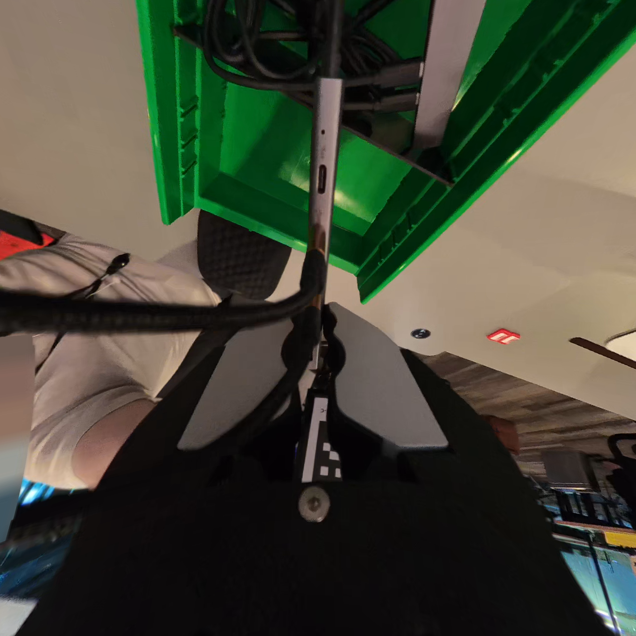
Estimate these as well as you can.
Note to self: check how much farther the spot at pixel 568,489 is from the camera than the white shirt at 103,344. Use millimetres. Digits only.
2509

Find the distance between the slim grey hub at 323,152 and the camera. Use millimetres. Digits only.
94

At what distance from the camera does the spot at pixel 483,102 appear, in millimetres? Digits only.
188

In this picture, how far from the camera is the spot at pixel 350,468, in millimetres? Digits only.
578

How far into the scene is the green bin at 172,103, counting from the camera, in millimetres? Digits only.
178

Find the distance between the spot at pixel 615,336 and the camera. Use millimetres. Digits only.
461

